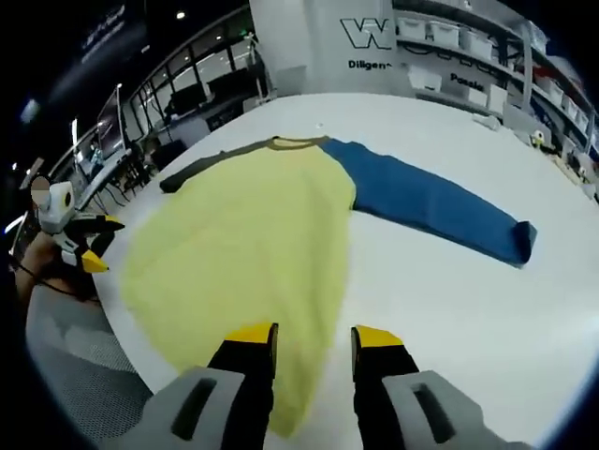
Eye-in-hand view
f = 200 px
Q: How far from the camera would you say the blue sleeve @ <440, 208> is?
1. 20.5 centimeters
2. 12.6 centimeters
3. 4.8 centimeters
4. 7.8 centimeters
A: 1. 20.5 centimeters
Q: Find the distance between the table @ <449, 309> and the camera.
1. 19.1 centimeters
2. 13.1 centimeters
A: 2. 13.1 centimeters
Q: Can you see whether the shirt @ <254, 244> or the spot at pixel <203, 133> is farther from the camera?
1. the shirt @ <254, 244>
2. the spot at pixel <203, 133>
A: 2. the spot at pixel <203, 133>
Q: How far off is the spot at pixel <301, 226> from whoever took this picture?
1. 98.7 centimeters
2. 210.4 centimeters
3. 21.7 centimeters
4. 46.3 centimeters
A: 3. 21.7 centimeters
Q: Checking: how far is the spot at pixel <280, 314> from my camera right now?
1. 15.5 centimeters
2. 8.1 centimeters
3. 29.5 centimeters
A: 1. 15.5 centimeters
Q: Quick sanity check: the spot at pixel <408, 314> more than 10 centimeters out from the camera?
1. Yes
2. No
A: 1. Yes
